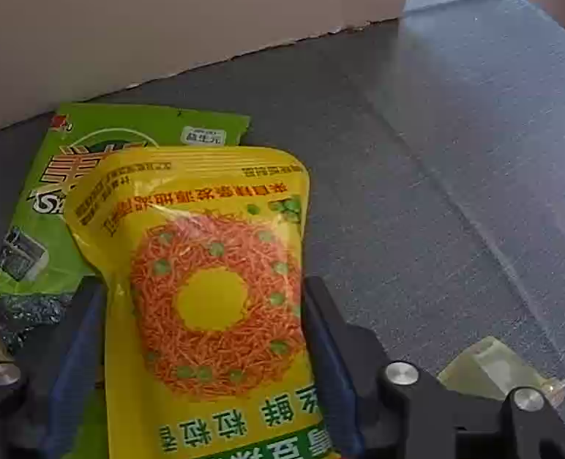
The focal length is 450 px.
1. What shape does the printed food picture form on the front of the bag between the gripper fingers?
A ring of reddish-orange strips.
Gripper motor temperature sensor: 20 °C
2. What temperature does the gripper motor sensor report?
The gripper motor sensor reports 20 °C.
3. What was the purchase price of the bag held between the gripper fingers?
Cannot be determined from the photo.
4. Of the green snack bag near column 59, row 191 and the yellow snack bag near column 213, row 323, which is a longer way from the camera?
I think the green snack bag.
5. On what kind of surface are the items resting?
A dark grey, flat surface.
